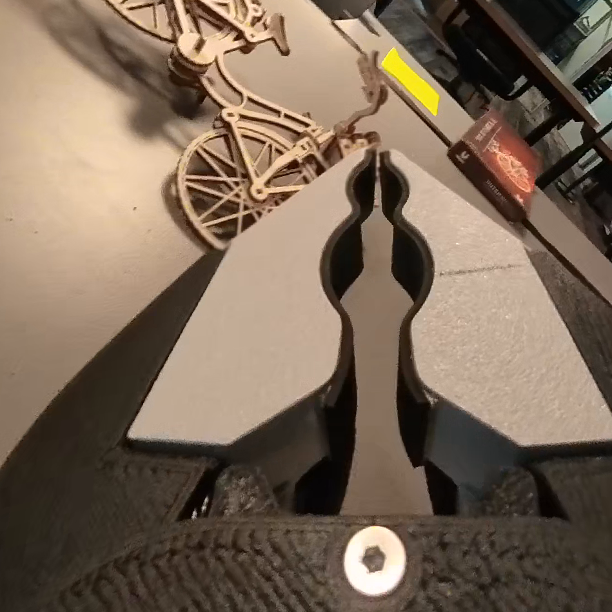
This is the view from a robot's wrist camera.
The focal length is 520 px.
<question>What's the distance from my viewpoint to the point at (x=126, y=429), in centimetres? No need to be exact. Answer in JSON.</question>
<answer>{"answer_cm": 8}</answer>
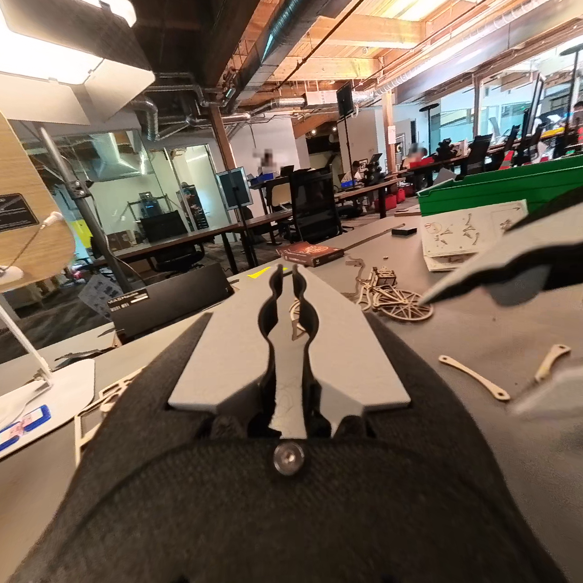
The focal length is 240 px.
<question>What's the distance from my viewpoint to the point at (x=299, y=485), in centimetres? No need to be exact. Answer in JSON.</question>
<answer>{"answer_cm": 5}</answer>
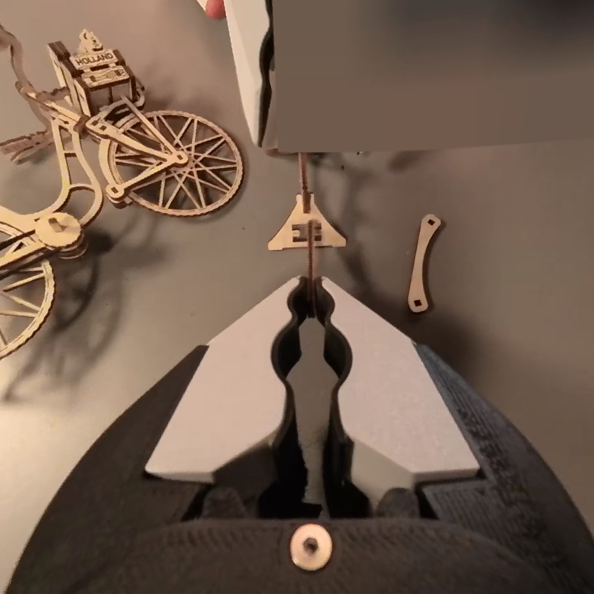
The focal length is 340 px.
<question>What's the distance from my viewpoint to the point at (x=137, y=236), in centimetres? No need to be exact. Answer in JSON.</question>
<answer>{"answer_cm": 19}</answer>
